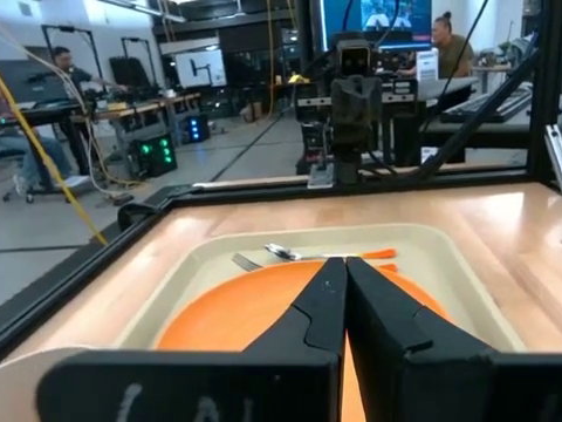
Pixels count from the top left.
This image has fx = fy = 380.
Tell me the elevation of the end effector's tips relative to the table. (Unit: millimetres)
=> The drop is 192 millimeters.
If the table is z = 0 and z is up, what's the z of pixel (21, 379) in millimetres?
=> It's 103 millimeters up.
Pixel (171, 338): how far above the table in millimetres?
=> Its height is 34 millimeters.
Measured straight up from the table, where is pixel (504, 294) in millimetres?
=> It's 0 millimeters up.
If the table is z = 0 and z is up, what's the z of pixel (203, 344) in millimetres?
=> Its height is 19 millimeters.
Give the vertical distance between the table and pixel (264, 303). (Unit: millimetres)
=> Its height is 16 millimeters.
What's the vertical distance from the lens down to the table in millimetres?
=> It's 250 millimeters up.
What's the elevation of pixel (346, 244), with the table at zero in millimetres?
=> It's 0 millimeters up.
